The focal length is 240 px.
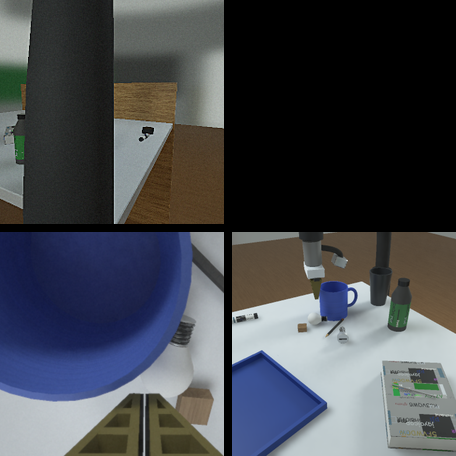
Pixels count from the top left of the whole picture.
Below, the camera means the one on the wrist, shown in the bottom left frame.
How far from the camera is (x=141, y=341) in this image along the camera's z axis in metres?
0.10

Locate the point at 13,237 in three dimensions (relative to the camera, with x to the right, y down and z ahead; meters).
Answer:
(-0.050, -0.055, 0.135)

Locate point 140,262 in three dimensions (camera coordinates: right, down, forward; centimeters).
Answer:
(1.9, -5.1, 15.0)

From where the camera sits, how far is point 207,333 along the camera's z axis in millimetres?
164

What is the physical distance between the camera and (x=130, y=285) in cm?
15.6

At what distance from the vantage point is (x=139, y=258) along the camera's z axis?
149 millimetres

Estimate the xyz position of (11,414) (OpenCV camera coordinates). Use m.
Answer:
(-0.083, 0.061, 0.212)

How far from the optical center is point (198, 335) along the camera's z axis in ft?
0.54

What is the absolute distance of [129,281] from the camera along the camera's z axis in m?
0.15

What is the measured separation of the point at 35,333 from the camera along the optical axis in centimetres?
12.5

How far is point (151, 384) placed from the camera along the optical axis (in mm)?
147

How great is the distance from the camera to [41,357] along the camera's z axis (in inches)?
4.30
